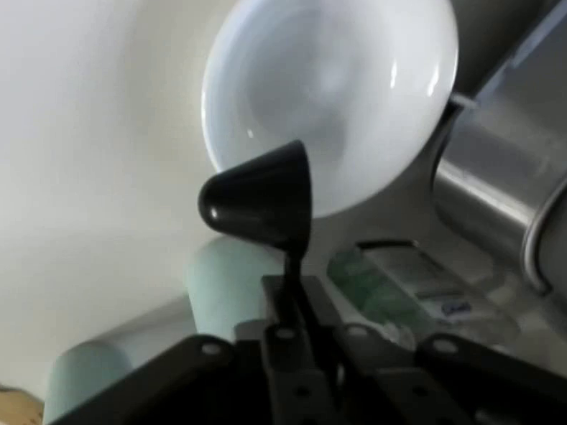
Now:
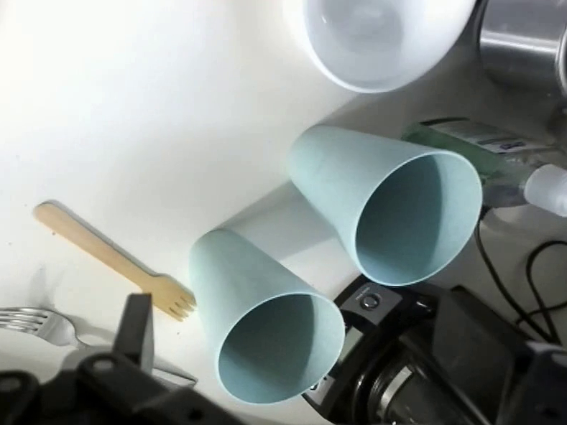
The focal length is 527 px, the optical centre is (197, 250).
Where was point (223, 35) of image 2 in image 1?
[108, 120]
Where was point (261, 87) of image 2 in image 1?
[158, 186]
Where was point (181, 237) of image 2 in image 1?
[43, 349]
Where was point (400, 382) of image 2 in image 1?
out of view
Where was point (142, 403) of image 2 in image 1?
on the gripper
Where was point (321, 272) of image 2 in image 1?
hidden
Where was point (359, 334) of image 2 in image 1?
out of view
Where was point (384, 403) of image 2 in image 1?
out of view
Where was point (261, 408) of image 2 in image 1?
out of view
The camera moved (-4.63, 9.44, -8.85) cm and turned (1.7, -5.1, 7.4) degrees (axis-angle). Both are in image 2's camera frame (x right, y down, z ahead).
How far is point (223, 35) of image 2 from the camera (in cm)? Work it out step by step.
Match in image 1: (108, 120)
Lens distortion: small
Without the rotation = (108, 120) rotated by (-1.7, 5.1, -7.4) degrees = (141, 147)
Disparity in y = 147 − 35 = 112 px
Pixels from centre = 147 − 250 = -103 px
Depth = (focal length × move down − pixels from centre × move ahead) ÷ disparity = (527 × 9.44 − (-103) × (-8.85)) ÷ 112 = (4974.88 − 911.55) ÷ 112 = 4063.33 ÷ 112 = 36.3 cm
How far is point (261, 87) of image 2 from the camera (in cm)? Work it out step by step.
Match in image 1: (158, 186)
Lens distortion: small
Without the rotation = (158, 186) rotated by (-1.7, 5.1, -7.4) degrees = (198, 204)
Disparity in y = 204 − 87 = 117 px
Pixels from centre = 204 − 250 = -46 px
Depth = (focal length × move down − pixels from centre × move ahead) ÷ disparity = (527 × 9.44 − (-46) × (-8.85)) ÷ 117 = (4974.88 − 407.1) ÷ 117 = 4567.78 ÷ 117 = 39.0 cm
